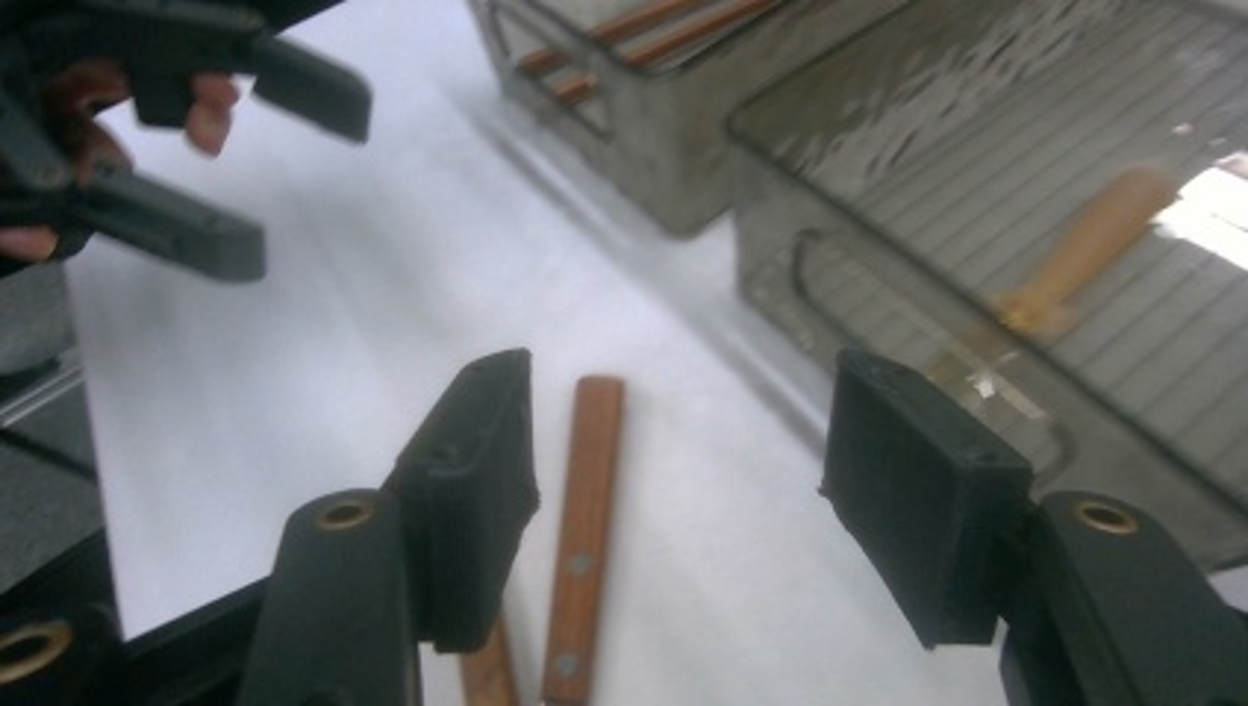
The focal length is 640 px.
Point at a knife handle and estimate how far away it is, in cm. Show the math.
Location: (581, 536)
Opposite edges: (560, 538), (607, 544)
Size in the image = sqrt((607 - 560)**2 + (544 - 538)**2) = 47 px
Actual size ~ 1.4 cm
Distance = focal length * actual size / size in the image = 640 * 1.4 / 47 = 19.1 cm
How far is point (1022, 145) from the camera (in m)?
0.252
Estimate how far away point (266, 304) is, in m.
0.276
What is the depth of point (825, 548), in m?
0.189
